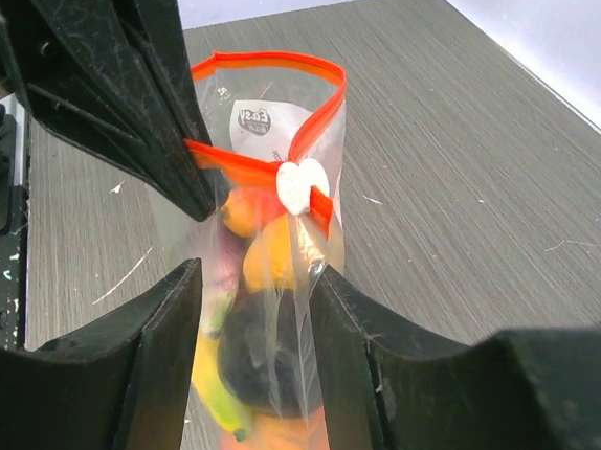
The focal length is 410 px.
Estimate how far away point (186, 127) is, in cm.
14.5
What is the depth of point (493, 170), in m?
0.487
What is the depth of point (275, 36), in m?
0.665
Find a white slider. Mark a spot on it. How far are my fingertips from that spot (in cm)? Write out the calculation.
Where the fingertips would meet: at (254, 267), depth ≈ 14.9 cm
White slider: at (294, 179), depth ≈ 12.1 cm
Forward = object depth − fingertip depth = 12.1 − 14.9 = -2.8 cm
Right of the fingertips ≈ 1.2 cm
Down from the fingertips ≈ -2.9 cm
Total distance = √(forward² + right² + down²) = √((-2.8)² + 1.2² + (-2.9)²) = 4.2 cm
